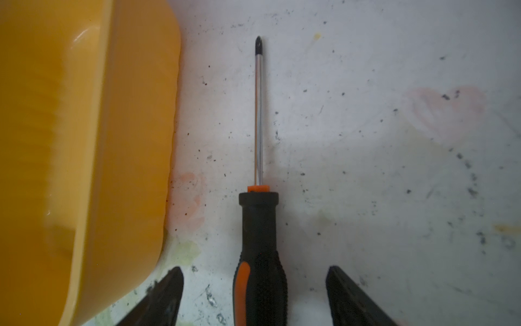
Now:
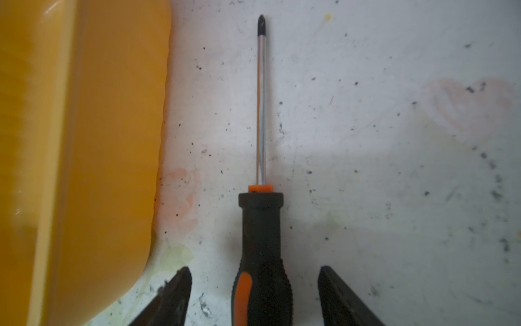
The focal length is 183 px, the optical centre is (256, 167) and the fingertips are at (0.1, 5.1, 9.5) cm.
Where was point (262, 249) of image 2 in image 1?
[259, 242]
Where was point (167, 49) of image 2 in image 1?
[177, 69]
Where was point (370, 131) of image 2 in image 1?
[356, 136]
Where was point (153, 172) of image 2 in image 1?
[165, 176]
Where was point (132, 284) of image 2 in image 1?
[145, 276]
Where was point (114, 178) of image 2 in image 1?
[133, 180]
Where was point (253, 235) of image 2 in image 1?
[252, 230]
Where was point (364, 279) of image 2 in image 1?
[353, 271]
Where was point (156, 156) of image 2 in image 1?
[168, 162]
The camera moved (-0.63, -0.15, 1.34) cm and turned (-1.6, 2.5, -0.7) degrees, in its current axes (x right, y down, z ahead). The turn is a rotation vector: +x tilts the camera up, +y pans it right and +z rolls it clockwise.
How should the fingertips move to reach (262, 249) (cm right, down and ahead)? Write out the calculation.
Same point in image 1: (259, 242)
Lens distortion: small
Corrected for the turn = (259, 242) rotated by (1.6, -2.5, 0.7) degrees = (250, 236)
Parallax in y = 236 - 249 = -13 px
Pixels from centre = 236 - 167 = 69 px
Depth = (focal length * move down - pixels from centre * move ahead) / parallax = (183 * (-0.15) - 69 * 1.34) / (-13) = (-27.45 - 92.46) / (-13) = -119.91 / (-13) = 9.2 cm
Right of the camera ≈ 0.3 cm
Down from the camera ≈ 3.9 cm
Offset = (right, down, depth) - fingertips = (0.3, 3.9, 9.2) - (0.1, 5.1, 9.5) = (0.2, -1.2, -0.3) cm
Is that point where the fingertips would close? maybe
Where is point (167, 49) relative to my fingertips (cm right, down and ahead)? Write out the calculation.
Same point in image 1: (177, 69)
Lens distortion: small
Corrected for the turn = (177, 69) rotated by (1.6, -2.5, 0.7) degrees = (167, 59)
Parallax in y = 59 - 49 = 10 px
Pixels from centre = 59 - 167 = -108 px
Depth = (focal length * move down - pixels from centre * move ahead) / parallax = (183 * (-0.15) - (-108) * 1.34) / 10 = (-27.45 - (-144.72)) / 10 = 117.27 / 10 = 11.7 cm
Right of the camera ≈ -5.8 cm
Down from the camera ≈ -7.0 cm
Offset = (right, down, depth) - fingertips = (-5.8, -7.0, 11.7) - (0.1, 5.1, 9.5) = (-5.9, -12.1, 2.2) cm
Is that point where the fingertips would close? no
